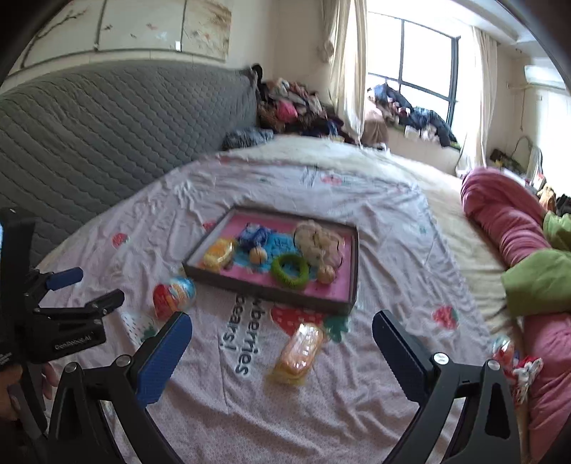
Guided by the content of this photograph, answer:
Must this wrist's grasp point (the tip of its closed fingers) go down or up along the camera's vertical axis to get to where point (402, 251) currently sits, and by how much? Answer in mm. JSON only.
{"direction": "up", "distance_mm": 33}

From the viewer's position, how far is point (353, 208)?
0.580m

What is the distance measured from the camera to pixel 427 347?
0.860 ft

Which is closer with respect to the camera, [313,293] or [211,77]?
[313,293]

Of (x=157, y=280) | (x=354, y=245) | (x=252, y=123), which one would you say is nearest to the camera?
(x=157, y=280)

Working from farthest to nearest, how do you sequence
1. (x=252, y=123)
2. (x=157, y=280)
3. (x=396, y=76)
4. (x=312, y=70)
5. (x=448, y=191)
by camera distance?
(x=396, y=76) → (x=312, y=70) → (x=252, y=123) → (x=448, y=191) → (x=157, y=280)

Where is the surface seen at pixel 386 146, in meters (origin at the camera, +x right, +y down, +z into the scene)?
(1.256, -1.258, 2.258)

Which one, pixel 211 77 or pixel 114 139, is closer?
pixel 114 139

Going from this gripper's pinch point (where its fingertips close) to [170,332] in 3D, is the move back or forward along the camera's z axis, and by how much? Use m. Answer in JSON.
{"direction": "back", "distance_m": 0.042}

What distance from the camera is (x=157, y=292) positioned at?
0.283 meters

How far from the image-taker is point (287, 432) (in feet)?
0.589

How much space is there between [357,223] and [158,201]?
1.910 feet

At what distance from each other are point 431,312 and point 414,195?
21.85 inches

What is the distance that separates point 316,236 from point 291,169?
19.54 inches

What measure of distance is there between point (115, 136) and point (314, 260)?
800 mm

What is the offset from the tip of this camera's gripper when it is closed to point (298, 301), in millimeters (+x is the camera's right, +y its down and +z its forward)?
(22, 43, 205)

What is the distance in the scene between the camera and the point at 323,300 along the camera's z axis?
322 mm

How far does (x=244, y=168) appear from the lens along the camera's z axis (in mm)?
800

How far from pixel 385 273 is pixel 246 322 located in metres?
0.277

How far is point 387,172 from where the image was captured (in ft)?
3.194

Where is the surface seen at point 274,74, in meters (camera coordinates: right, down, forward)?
(-0.107, -2.099, 2.013)

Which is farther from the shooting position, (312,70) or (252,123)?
(312,70)

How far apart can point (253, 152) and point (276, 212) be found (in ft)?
2.401

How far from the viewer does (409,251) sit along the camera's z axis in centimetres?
45.4

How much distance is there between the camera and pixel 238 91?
122.6cm

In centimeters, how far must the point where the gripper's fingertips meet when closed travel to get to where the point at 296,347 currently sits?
15.0

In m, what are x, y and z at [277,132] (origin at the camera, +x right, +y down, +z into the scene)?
(-0.046, -0.947, 1.602)
